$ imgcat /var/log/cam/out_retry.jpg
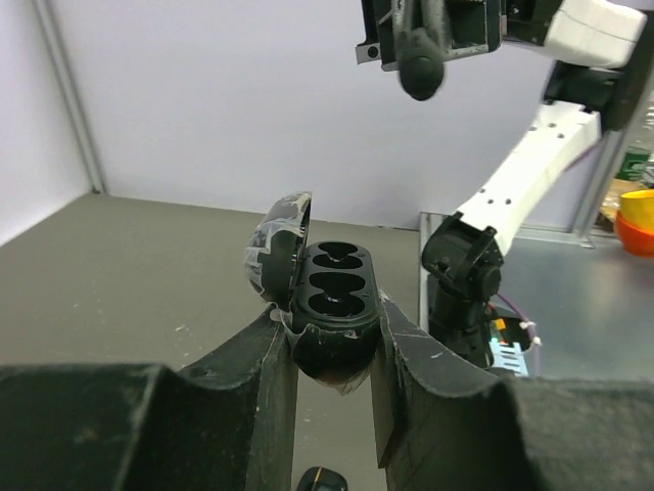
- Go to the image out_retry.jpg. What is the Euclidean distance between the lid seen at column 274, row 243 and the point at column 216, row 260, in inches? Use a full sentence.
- The distance from the lid seen at column 274, row 243 to the point at column 216, row 260 is 22.7 in.
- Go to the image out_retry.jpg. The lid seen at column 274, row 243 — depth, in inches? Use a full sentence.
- The picture puts the lid seen at column 274, row 243 at a depth of 4.5 in.
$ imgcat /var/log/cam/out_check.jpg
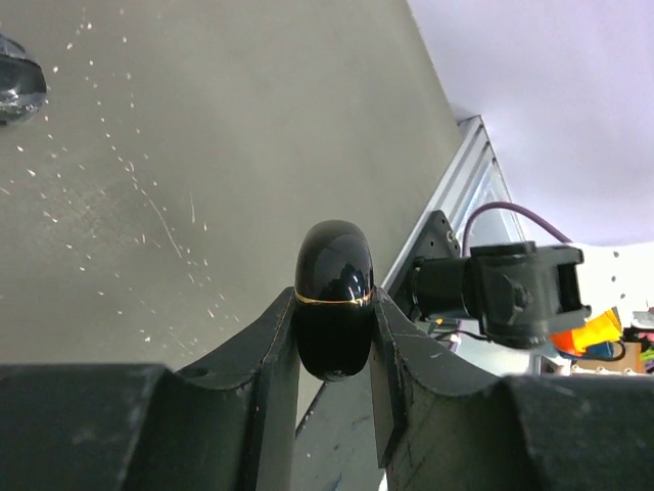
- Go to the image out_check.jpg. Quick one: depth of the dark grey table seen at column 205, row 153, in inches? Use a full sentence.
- The depth of the dark grey table seen at column 205, row 153 is 10.2 in.
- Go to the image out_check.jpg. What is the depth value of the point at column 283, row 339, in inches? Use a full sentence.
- Seen from the camera, the point at column 283, row 339 lies at a depth of 3.8 in.
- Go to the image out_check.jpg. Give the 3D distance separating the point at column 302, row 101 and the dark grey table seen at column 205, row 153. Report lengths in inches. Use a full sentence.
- A straight line from the point at column 302, row 101 to the dark grey table seen at column 205, row 153 would be 4.3 in long.
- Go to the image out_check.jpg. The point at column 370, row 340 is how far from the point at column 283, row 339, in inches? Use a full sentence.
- Taking depth into account, the point at column 283, row 339 and the point at column 370, row 340 are 1.4 in apart.
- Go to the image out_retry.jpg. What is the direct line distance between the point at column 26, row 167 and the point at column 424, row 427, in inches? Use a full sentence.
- In the real scene, the point at column 26, row 167 and the point at column 424, row 427 are separated by 36.2 in, point to point.
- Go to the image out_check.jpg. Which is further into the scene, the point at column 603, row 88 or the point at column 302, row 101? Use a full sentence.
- In terms of distance to the camera, between the point at column 603, row 88 and the point at column 302, row 101 the larger belongs to the point at column 603, row 88.
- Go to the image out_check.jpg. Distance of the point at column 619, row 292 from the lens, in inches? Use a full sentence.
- The distance between the camera and the point at column 619, row 292 comes out to 13.0 in.
